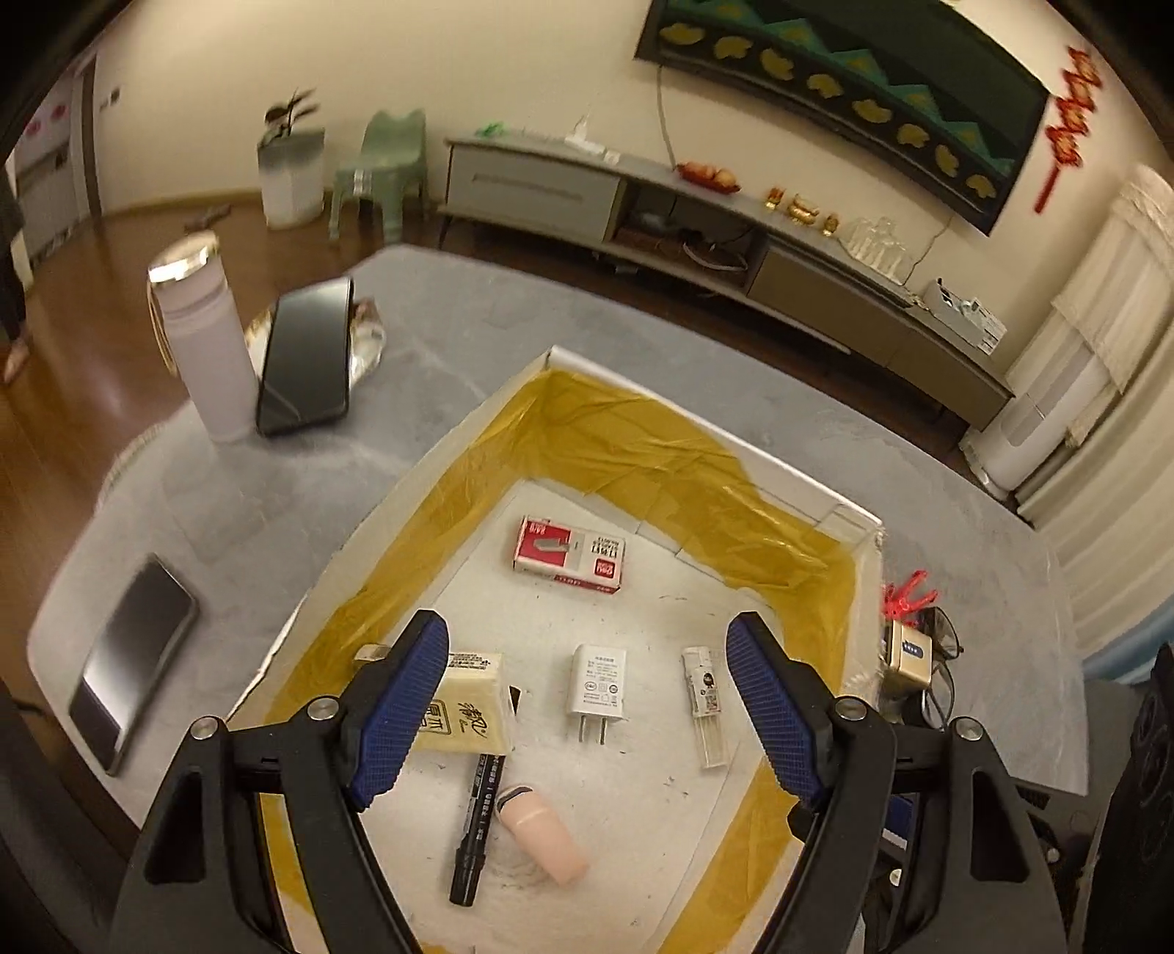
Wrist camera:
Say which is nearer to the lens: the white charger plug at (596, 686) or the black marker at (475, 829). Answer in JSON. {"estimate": "black marker"}
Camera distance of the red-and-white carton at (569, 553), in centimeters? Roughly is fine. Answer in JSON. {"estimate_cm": 29}
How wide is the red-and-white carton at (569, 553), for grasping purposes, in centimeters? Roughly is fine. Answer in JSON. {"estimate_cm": 4}
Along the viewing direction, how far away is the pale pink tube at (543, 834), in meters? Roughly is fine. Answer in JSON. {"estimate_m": 0.17}
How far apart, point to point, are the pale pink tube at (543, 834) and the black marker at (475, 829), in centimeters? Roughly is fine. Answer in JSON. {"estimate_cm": 4}
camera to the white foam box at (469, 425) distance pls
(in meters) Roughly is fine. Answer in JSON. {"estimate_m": 0.21}
